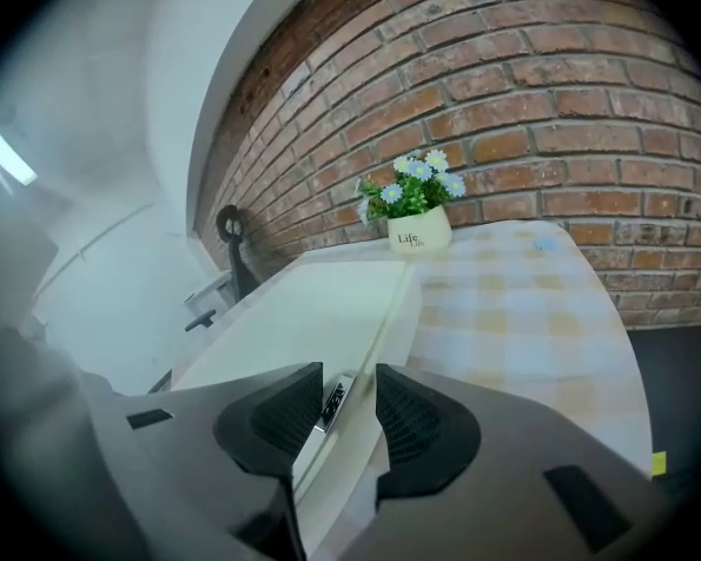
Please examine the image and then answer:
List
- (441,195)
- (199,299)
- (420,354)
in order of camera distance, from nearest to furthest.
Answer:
1. (420,354)
2. (441,195)
3. (199,299)

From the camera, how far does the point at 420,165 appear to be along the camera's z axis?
22.1 cm

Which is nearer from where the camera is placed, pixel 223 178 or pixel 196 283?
pixel 223 178

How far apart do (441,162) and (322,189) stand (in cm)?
36.4

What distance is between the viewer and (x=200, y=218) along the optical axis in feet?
4.803

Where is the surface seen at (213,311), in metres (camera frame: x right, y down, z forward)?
(-0.935, 0.216, 1.043)

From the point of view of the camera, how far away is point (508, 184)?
0.237m

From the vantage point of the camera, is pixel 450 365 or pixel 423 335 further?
pixel 423 335

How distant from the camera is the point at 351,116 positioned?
0.317 meters

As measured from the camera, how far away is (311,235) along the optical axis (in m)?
0.641

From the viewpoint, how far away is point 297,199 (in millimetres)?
571

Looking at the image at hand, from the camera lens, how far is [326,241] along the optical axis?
24.09 inches

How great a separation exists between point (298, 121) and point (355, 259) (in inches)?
16.67

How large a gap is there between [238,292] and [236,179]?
1.804 ft

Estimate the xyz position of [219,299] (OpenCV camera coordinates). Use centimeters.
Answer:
(-188.1, 28.4, 223.5)

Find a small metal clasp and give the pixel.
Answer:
(330,403)

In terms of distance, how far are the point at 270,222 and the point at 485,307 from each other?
83.5 centimetres

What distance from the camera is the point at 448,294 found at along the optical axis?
21.2cm
